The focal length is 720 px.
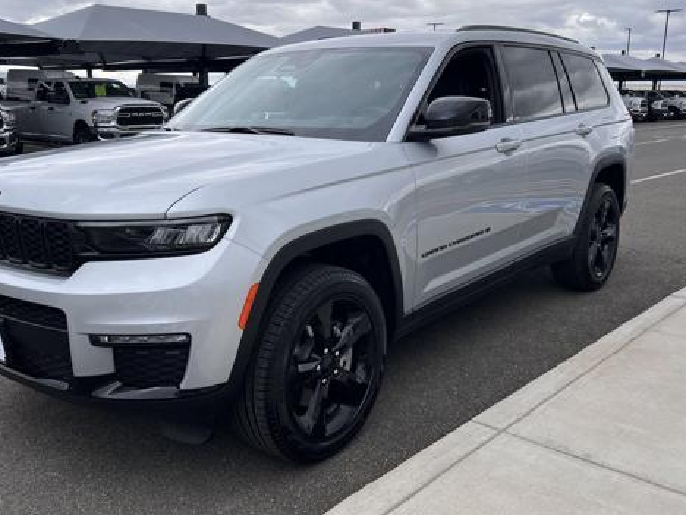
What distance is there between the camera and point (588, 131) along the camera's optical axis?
16.7ft

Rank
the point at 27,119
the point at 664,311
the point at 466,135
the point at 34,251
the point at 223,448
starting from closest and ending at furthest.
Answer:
1. the point at 34,251
2. the point at 223,448
3. the point at 466,135
4. the point at 664,311
5. the point at 27,119

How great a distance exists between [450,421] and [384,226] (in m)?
1.01

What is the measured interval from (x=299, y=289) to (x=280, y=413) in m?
0.46

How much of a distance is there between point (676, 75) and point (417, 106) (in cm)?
5974

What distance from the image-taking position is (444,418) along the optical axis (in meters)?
3.46

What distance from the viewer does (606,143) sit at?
537cm

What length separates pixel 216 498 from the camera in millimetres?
2781

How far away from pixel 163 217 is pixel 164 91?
1286 inches

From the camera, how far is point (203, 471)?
117 inches

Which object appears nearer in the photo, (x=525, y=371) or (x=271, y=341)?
(x=271, y=341)

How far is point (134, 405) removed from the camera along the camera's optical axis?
8.08 ft

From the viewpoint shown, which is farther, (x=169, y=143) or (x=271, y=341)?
(x=169, y=143)

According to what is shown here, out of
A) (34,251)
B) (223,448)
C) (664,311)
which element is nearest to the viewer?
(34,251)

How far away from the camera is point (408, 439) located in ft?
10.7

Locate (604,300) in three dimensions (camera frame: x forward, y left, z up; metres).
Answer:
(5.34, -1.88, -0.30)

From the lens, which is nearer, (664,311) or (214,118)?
(214,118)

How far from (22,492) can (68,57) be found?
31986mm

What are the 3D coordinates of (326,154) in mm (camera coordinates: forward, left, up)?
(3022, 71, 430)

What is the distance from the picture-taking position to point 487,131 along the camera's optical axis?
3.95 meters

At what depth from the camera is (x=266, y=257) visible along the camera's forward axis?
2.55m

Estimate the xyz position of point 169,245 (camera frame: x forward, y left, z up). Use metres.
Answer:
(2.43, 0.59, 0.04)

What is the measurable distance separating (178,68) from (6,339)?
1504 inches
